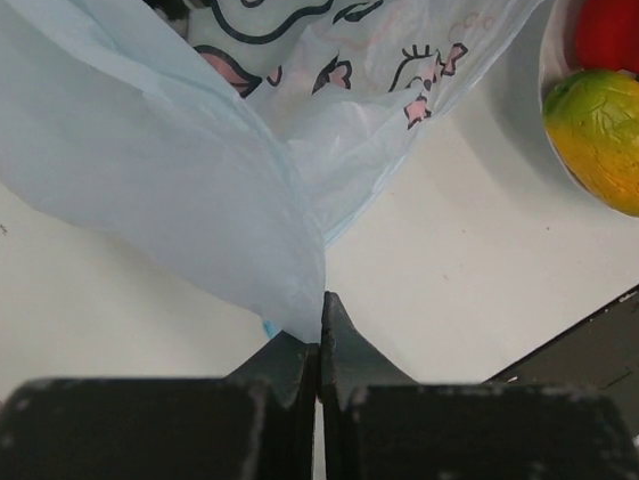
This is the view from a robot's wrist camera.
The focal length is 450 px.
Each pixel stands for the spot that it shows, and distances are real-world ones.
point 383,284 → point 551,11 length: 21.1 cm
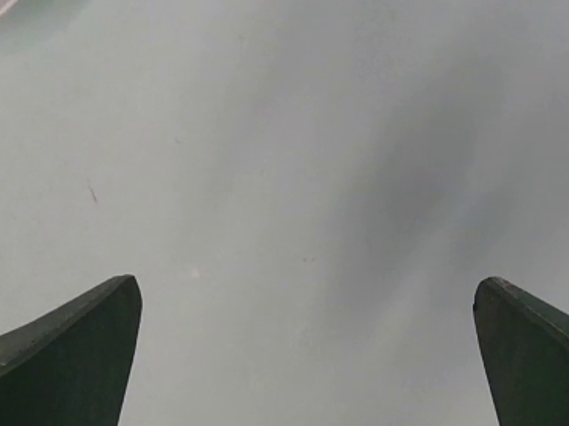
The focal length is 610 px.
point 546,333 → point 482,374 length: 18.9 cm
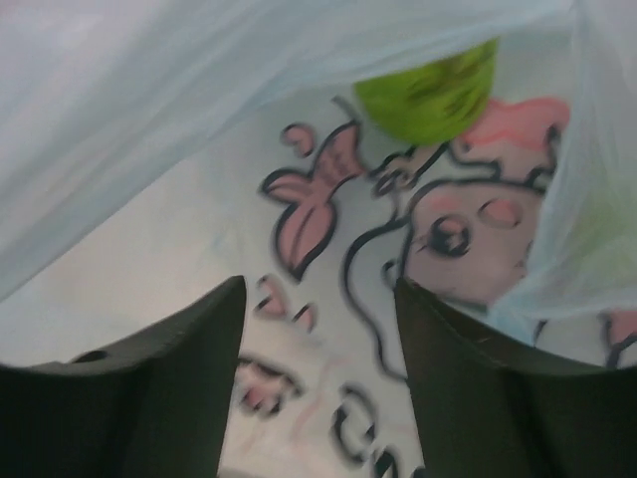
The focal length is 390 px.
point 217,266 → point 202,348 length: 16.8 cm
